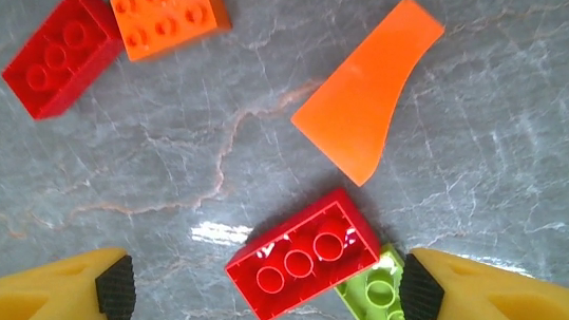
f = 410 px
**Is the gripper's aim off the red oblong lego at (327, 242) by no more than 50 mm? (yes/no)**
no

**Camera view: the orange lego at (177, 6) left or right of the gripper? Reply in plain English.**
The answer is left.

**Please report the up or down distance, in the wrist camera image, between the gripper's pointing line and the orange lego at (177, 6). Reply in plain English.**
Approximately 34 mm up.

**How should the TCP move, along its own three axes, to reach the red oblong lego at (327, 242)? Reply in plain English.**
The gripper should go 27 mm right, 57 mm down and 68 mm forward.

